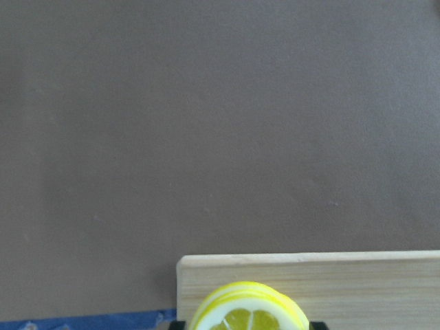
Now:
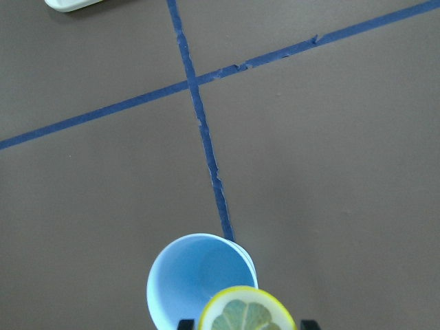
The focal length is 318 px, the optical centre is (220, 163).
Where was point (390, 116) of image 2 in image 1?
out of view
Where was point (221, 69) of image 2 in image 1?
out of view
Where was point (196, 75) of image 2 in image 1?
out of view
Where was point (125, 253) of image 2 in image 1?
out of view
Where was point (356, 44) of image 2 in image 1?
out of view
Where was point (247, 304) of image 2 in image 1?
moved
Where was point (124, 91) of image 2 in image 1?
out of view
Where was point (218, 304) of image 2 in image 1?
moved
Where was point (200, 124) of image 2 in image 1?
out of view
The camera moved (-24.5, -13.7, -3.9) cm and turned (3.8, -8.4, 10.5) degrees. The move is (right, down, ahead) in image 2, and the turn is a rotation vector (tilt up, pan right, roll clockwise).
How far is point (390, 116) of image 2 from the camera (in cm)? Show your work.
Same point in image 1: out of view, so can't triangulate
Depth ≈ 28.7 cm
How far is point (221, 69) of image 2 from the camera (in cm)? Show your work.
Same point in image 1: out of view, so can't triangulate
Depth ≈ 32.8 cm
